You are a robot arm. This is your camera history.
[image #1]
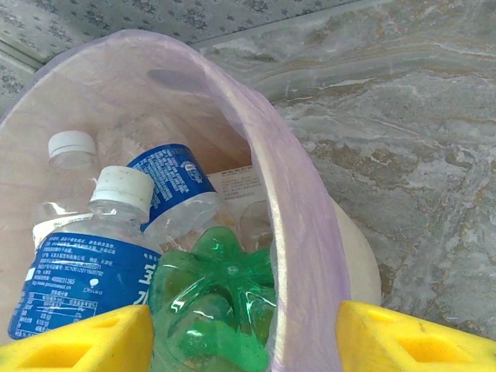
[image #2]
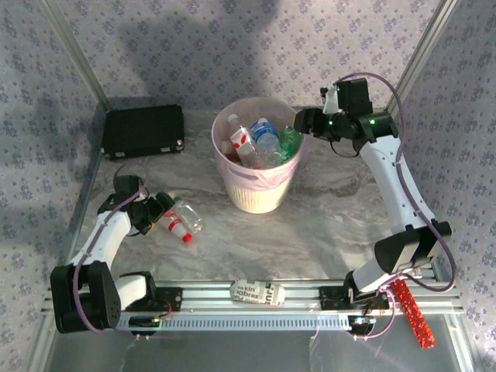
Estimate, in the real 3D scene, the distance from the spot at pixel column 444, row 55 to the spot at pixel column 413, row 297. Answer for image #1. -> Approximately 27 centimeters
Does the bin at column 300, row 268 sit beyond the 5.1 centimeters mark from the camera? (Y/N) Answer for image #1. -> Y
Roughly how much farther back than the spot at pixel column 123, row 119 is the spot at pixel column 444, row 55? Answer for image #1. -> Approximately 15 centimeters
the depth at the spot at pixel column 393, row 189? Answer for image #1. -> Approximately 38 centimeters
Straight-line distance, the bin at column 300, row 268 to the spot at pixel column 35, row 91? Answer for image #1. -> Approximately 21 centimeters
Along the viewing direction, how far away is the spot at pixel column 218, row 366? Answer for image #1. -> Approximately 11 centimeters
